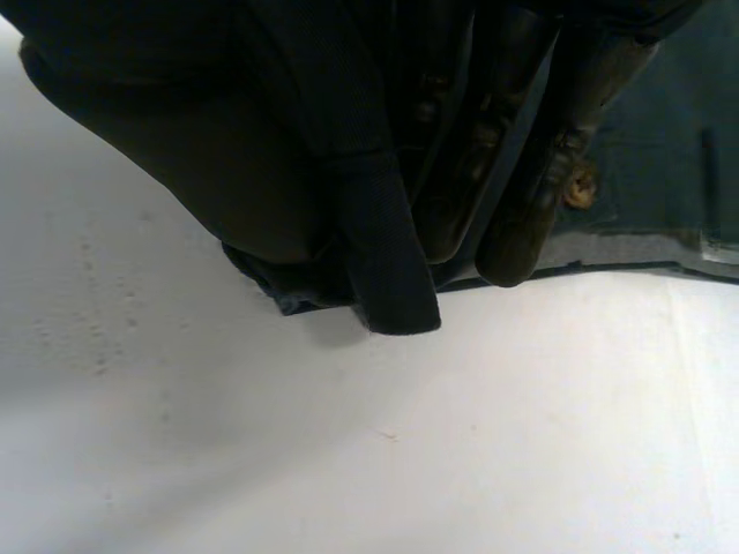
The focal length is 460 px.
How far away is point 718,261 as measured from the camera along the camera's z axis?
0.235m

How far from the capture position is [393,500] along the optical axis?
13.8cm

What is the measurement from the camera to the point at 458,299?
15.9 centimetres

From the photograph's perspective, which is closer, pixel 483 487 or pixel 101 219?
pixel 101 219

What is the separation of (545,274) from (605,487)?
9.1cm

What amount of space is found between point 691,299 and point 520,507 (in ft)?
0.485

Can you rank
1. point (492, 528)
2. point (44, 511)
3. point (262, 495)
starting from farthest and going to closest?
point (492, 528) → point (262, 495) → point (44, 511)

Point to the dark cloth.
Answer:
(676, 139)

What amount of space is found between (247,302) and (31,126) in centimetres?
6.6

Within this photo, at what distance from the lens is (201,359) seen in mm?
117

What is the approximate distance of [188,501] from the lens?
112 mm

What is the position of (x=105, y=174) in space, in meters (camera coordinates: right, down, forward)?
(-0.064, -0.024, 0.112)

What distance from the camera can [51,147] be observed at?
0.352ft

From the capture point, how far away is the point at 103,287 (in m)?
0.109

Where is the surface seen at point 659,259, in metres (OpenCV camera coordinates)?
(0.142, -0.007, 0.218)

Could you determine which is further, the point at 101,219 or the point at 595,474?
the point at 595,474

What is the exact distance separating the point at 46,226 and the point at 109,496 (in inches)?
2.54

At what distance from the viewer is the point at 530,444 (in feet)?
0.548
